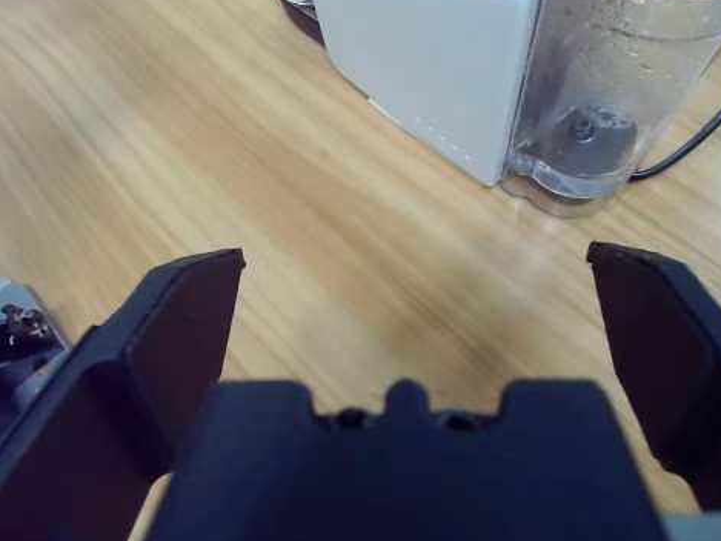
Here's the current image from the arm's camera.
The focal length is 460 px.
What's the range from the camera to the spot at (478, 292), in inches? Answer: about 11.3 inches
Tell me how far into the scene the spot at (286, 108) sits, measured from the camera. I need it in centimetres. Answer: about 37.0 centimetres
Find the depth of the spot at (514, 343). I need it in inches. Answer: about 10.7 inches
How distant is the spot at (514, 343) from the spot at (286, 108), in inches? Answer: about 9.9 inches
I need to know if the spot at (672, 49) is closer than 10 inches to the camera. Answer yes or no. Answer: yes
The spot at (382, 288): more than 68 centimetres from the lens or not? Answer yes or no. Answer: no
